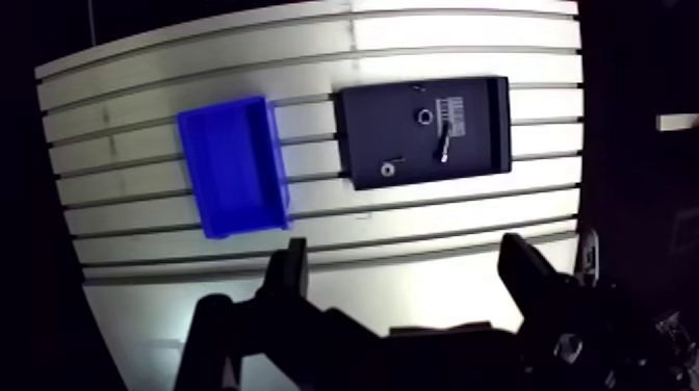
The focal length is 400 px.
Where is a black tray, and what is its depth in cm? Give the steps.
Position in the image: (364, 125)
Opposite edges: (419, 81), (429, 181)
Apparent span = sqrt((429 - 419)**2 + (181 - 81)**2) = 100 px
Real span ~ 13.0 cm
Distance = focal length * real span / apparent span = 400 * 13.0 / 100 = 52.0 cm
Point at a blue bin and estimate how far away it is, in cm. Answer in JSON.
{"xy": [231, 172], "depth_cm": 50.6}
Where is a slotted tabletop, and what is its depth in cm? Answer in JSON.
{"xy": [156, 93], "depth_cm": 47.3}
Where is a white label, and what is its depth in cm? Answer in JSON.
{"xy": [452, 107], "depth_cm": 48.2}
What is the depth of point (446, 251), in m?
0.551
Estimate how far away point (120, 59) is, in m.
0.458
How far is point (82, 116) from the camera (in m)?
0.478
